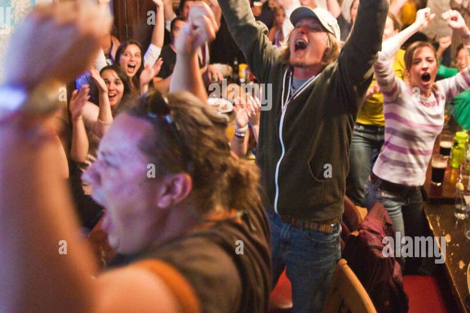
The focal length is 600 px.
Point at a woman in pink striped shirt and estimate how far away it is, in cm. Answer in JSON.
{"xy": [416, 120], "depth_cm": 271.4}
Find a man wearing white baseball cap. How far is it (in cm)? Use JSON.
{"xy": [308, 116], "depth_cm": 206.3}
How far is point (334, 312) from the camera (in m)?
1.994
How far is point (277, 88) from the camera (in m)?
2.172
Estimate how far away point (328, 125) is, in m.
2.063
